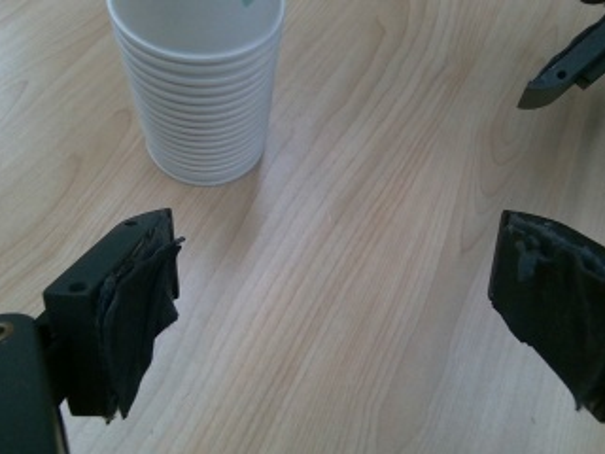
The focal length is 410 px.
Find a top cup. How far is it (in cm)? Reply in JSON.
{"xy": [193, 33], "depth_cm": 14.9}
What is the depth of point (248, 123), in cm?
20.8
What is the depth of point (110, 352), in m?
0.07
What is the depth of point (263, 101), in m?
0.20
